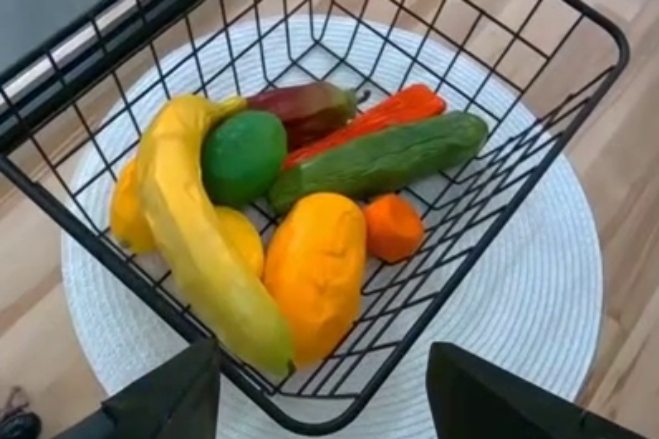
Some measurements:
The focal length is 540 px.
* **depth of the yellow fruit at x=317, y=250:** 0.31 meters.
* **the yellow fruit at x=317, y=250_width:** 0.05 meters.
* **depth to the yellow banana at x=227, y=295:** 0.27 meters.
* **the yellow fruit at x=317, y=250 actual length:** 0.10 meters.
